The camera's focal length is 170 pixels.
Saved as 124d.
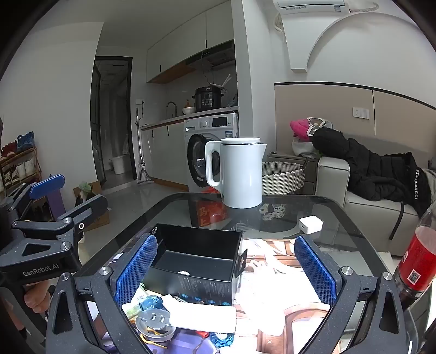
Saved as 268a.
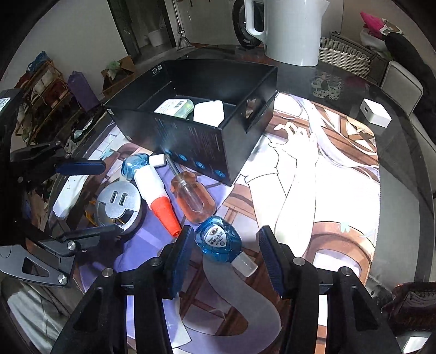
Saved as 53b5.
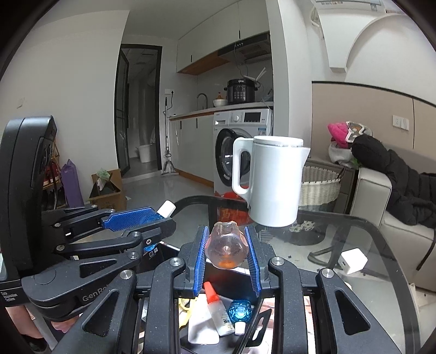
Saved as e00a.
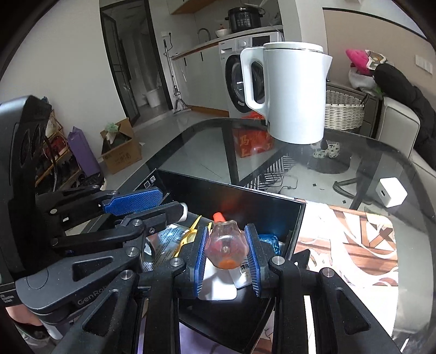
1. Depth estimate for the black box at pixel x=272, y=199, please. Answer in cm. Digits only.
13.7
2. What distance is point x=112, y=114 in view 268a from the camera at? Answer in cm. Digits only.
15.3
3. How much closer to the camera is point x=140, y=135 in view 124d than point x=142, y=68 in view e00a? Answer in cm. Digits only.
45.7
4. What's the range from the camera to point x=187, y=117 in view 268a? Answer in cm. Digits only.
20.9
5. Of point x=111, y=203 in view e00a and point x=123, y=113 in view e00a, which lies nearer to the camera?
point x=111, y=203 in view e00a
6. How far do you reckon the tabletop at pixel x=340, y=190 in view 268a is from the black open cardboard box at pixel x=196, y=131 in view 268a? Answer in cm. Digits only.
15.0
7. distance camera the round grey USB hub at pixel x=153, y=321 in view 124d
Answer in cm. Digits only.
15.6
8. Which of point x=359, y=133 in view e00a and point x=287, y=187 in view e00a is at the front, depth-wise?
point x=287, y=187 in view e00a
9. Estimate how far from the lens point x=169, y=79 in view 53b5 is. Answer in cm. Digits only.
209.0
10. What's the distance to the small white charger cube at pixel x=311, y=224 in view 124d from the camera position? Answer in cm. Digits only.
38.1
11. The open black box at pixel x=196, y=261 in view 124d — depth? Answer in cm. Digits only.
30.9
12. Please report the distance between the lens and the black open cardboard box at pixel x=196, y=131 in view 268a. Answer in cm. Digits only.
10.7
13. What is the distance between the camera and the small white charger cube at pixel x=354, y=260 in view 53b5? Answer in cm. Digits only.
23.6
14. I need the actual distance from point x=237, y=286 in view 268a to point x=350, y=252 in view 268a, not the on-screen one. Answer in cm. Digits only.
10.8
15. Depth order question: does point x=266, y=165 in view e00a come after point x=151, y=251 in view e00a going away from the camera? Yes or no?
Yes.
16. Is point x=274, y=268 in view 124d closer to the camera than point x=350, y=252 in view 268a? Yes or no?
No.
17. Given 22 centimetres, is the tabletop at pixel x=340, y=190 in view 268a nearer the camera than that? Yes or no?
Yes.
